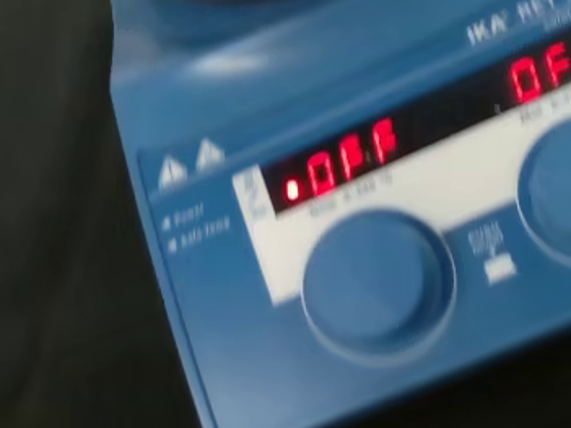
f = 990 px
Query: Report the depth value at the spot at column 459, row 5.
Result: I'd estimate 28.6 cm.
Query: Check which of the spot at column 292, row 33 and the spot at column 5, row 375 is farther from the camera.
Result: The spot at column 5, row 375, I'd say.
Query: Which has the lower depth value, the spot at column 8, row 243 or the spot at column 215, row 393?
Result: The spot at column 215, row 393 is closer to the camera.
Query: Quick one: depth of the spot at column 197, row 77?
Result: It's about 31.7 cm away.
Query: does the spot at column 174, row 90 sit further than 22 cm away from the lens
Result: yep
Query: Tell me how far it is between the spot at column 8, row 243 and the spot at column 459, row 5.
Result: Around 21.5 cm, point to point.
